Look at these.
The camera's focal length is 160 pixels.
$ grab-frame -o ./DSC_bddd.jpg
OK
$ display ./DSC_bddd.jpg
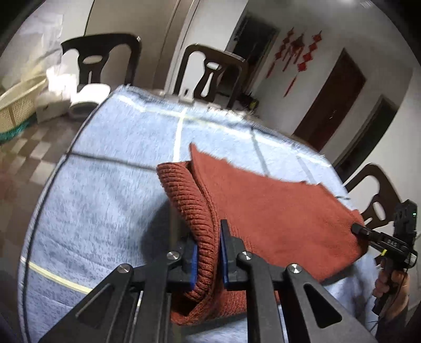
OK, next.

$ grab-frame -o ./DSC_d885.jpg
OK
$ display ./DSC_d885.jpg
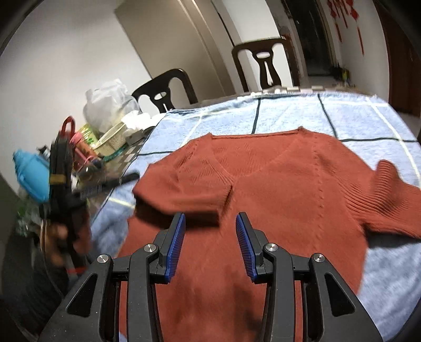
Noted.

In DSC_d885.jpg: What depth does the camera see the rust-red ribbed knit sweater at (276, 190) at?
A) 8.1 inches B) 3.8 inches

A)

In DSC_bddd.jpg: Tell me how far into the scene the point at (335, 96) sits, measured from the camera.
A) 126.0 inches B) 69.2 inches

B)

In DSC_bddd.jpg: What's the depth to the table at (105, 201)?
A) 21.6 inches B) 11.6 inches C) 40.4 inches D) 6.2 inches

D)

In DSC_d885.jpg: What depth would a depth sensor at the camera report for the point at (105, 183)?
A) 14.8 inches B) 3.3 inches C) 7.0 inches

C)

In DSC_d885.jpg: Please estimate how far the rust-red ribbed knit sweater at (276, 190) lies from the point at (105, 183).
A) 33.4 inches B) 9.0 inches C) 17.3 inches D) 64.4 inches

B)

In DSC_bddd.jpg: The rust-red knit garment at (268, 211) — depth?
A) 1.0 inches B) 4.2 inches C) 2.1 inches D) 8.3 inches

D)

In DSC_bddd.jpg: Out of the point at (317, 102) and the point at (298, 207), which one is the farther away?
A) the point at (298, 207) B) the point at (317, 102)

B)

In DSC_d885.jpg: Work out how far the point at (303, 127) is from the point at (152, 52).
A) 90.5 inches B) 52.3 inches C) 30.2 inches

B)

